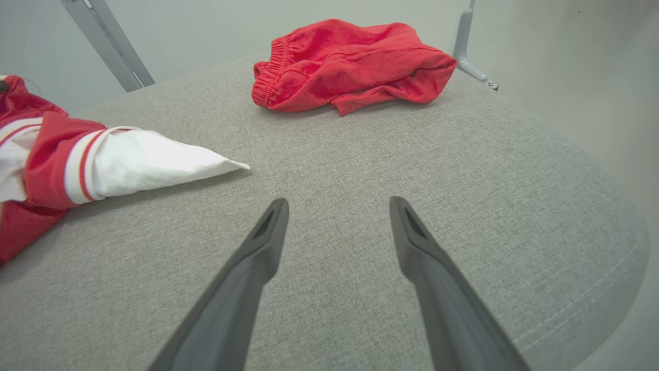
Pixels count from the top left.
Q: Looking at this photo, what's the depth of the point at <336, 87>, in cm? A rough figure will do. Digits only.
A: 24
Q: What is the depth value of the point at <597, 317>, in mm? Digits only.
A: 131
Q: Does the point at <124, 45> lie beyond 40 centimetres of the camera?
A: yes
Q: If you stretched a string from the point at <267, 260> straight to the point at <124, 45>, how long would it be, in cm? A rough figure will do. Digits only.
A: 69
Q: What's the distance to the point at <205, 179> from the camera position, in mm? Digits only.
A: 211
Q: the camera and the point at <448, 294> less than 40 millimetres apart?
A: no
